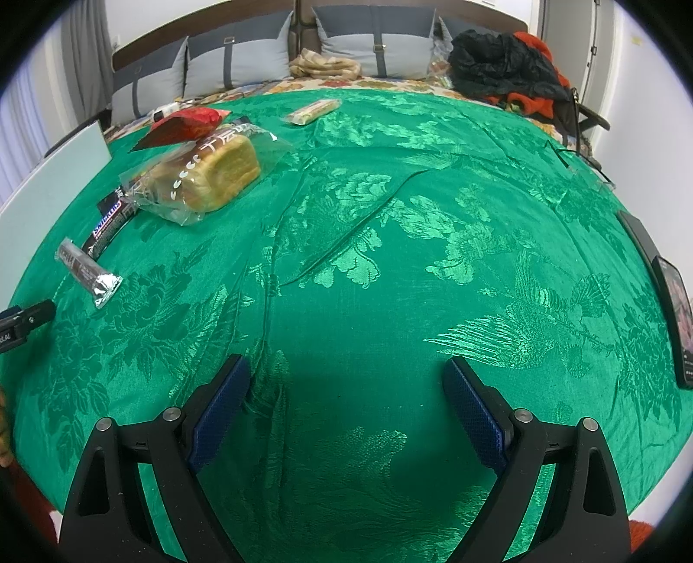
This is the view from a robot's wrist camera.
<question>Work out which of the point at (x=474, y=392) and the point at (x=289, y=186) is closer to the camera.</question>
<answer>point at (x=474, y=392)</answer>
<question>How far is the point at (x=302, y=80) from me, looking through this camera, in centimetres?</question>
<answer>90.3</answer>
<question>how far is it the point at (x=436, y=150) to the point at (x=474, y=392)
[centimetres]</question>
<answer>26.5</answer>
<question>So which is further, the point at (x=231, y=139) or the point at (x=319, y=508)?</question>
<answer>point at (x=231, y=139)</answer>
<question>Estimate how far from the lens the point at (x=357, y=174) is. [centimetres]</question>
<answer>21.9</answer>
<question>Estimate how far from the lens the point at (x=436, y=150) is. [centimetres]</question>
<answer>25.9</answer>
